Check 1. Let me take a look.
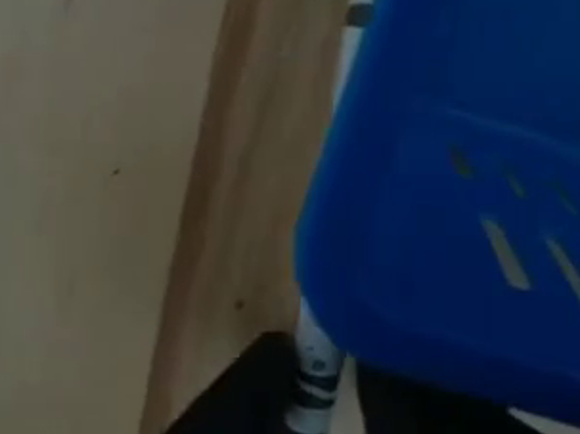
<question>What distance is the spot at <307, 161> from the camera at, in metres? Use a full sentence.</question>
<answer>From the lens, the spot at <307, 161> is about 0.101 meters away.</answer>
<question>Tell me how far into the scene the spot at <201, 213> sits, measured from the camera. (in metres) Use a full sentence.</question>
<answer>In this image, the depth of the spot at <201, 213> is roughly 0.103 meters.</answer>
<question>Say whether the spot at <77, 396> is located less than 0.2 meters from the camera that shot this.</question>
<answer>Yep.</answer>
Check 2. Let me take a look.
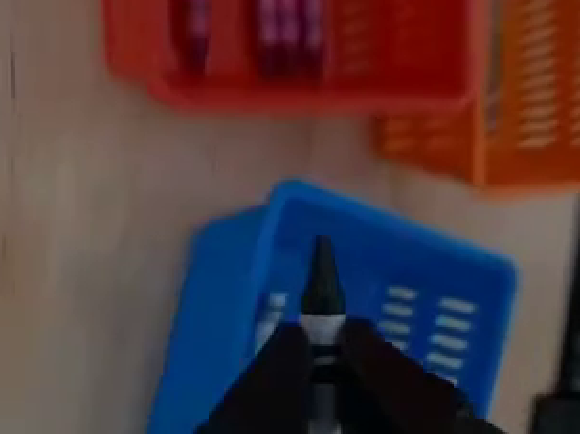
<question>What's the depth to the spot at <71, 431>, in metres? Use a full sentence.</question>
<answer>The estimated depth of the spot at <71, 431> from the camera is 0.192 meters.</answer>
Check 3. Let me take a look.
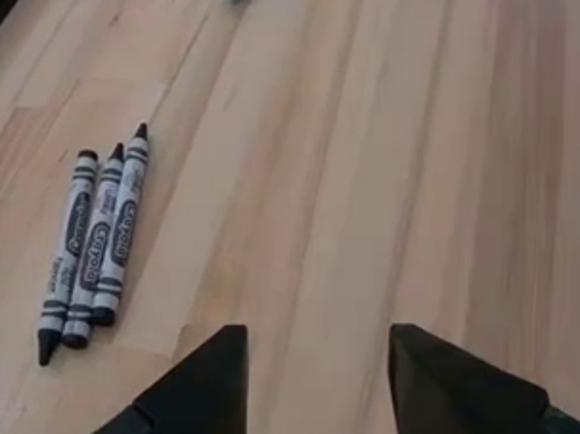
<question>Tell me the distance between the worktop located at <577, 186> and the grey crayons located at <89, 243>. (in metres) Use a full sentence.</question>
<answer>The estimated distance from the grey crayons located at <89, 243> to the worktop located at <577, 186> is 0.178 meters.</answer>
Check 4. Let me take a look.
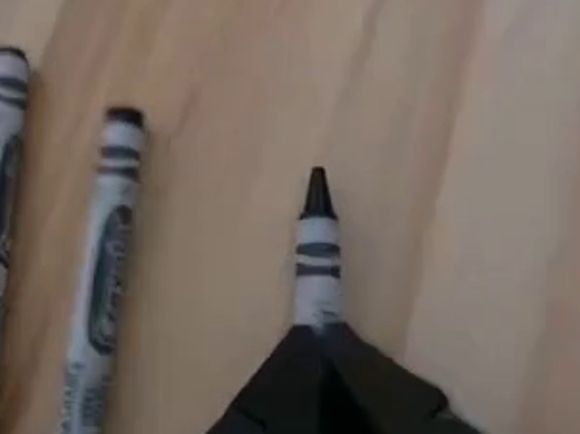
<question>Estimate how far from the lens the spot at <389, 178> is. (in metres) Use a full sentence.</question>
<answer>The camera is separated from the spot at <389, 178> by 0.113 meters.</answer>
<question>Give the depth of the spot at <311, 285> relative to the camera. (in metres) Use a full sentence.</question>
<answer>The camera sees the spot at <311, 285> at a depth of 0.103 meters.</answer>
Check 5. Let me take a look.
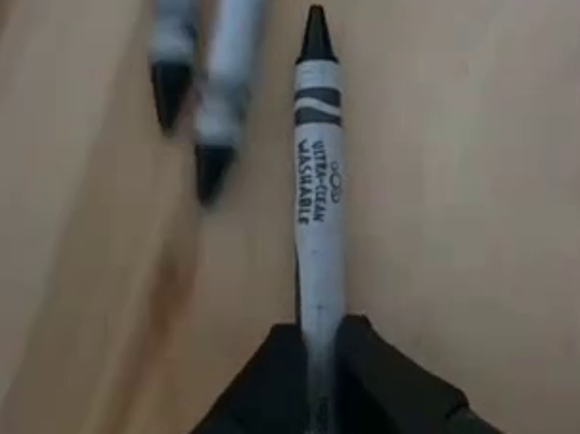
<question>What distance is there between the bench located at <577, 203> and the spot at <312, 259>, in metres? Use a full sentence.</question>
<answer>The actual distance between the bench located at <577, 203> and the spot at <312, 259> is close to 0.045 meters.</answer>
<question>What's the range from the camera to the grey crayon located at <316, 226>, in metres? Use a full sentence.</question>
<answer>From the lens, the grey crayon located at <316, 226> is about 0.101 meters away.</answer>
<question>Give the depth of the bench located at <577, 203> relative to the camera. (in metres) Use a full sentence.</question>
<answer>The camera sees the bench located at <577, 203> at a depth of 0.103 meters.</answer>
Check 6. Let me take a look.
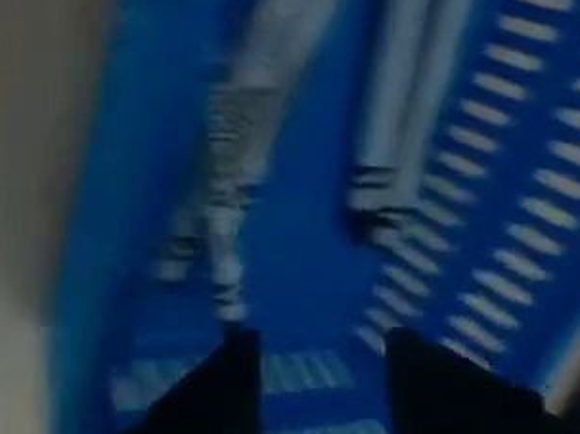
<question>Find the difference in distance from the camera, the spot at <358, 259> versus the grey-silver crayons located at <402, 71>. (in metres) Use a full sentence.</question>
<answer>Along the optical axis, the spot at <358, 259> is offset behind the grey-silver crayons located at <402, 71> by 0.027 meters.</answer>
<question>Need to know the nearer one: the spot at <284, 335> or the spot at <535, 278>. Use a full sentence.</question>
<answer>Between the spot at <284, 335> and the spot at <535, 278>, the lens is nearest to the spot at <535, 278>.</answer>
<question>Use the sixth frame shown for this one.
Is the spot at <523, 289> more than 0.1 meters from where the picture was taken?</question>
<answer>Yep.</answer>
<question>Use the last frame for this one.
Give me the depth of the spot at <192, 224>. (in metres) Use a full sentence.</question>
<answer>The estimated depth of the spot at <192, 224> from the camera is 0.140 meters.</answer>
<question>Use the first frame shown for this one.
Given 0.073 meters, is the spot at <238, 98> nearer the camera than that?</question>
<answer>Nope.</answer>
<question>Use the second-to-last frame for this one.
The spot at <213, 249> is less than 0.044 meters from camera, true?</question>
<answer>Nope.</answer>
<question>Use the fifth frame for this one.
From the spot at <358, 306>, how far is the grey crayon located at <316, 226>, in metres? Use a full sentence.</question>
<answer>The grey crayon located at <316, 226> lies at a distance from the spot at <358, 306> of about 0.016 meters.</answer>
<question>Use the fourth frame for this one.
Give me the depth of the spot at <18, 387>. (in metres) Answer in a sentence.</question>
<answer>The distance from the camera to the spot at <18, 387> comes out to 0.108 meters.</answer>
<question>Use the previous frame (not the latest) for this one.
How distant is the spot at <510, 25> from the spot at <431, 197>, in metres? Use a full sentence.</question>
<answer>The distance from the spot at <431, 197> to the spot at <510, 25> is 0.032 meters.</answer>
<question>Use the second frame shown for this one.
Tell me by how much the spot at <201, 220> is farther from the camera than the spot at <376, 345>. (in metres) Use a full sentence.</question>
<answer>Taking the spot at <376, 345> as the reference, the spot at <201, 220> is farther away by 0.122 meters.</answer>
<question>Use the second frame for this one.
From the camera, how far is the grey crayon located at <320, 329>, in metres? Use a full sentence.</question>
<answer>The depth of the grey crayon located at <320, 329> is 0.099 meters.</answer>
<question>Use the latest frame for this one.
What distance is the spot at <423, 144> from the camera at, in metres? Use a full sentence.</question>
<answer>The estimated depth of the spot at <423, 144> from the camera is 0.160 meters.</answer>
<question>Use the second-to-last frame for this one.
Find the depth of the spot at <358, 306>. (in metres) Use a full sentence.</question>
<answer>Relative to the camera, the spot at <358, 306> sits at a depth of 0.103 meters.</answer>
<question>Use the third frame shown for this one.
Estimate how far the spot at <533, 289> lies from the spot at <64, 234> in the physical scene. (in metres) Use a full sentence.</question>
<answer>The distance from the spot at <64, 234> to the spot at <533, 289> is 0.167 meters.</answer>
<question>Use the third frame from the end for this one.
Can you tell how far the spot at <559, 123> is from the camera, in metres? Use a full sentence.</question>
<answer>Looking through the camera, the spot at <559, 123> is about 0.113 meters away.</answer>
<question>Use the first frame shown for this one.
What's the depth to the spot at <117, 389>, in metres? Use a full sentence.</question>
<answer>The camera is separated from the spot at <117, 389> by 0.110 meters.</answer>
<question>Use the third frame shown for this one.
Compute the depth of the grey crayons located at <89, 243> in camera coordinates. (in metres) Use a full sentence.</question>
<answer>The grey crayons located at <89, 243> sit 0.226 meters from the camera.</answer>
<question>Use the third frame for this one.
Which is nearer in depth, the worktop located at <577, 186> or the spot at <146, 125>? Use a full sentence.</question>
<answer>For the worktop located at <577, 186> versus the spot at <146, 125>, closer to the camera is the worktop located at <577, 186>.</answer>
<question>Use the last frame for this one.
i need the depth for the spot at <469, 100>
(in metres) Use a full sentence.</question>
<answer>The z-distance from the camera to the spot at <469, 100> is 0.161 meters.</answer>
